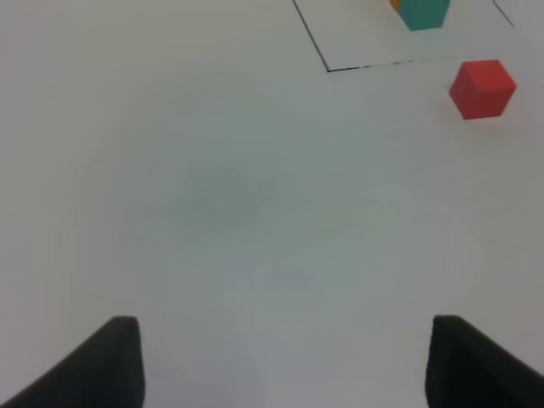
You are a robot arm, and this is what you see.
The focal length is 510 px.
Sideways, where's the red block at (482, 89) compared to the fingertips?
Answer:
right 184 mm
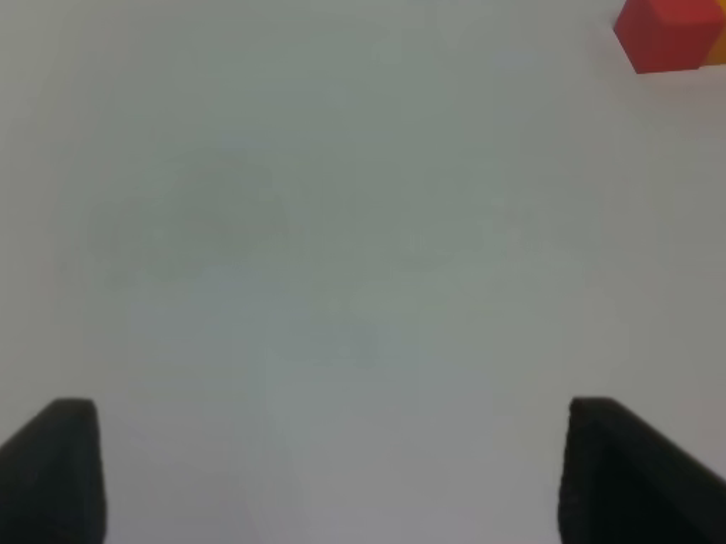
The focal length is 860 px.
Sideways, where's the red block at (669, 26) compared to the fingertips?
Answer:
right 188 mm
